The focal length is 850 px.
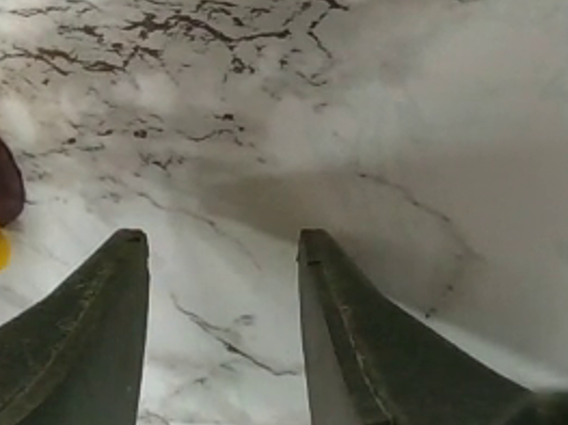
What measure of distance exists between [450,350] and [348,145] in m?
0.052

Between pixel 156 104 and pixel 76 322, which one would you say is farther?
pixel 156 104

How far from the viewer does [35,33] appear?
16.3 cm

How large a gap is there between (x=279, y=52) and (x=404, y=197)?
0.102ft

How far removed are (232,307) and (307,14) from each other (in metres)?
0.067

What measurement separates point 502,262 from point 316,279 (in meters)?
0.031

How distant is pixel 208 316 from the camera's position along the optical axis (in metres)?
0.178

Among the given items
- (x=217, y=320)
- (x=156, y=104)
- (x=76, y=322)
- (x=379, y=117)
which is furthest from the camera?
(x=217, y=320)

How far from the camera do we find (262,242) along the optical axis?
0.160 m

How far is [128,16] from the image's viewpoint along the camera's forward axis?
149mm

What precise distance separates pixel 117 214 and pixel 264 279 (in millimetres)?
36

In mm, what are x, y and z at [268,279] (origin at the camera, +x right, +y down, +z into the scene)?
(-3, 13, 164)

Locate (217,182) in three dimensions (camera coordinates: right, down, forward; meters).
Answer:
(-0.013, -0.006, 0.158)

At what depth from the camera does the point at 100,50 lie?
15.6 centimetres

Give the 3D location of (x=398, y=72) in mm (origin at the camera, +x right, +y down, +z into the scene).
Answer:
(17, -21, 128)

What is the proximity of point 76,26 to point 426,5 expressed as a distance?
7.0cm

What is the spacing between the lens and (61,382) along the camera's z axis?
0.283 feet

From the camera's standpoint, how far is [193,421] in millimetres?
199

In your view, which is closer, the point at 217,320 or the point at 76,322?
the point at 76,322

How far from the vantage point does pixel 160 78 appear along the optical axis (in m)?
0.152

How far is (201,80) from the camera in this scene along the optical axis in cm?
14.8

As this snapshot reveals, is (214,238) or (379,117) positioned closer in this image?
(379,117)

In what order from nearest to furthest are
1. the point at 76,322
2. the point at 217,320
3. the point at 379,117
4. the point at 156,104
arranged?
the point at 76,322 < the point at 379,117 < the point at 156,104 < the point at 217,320
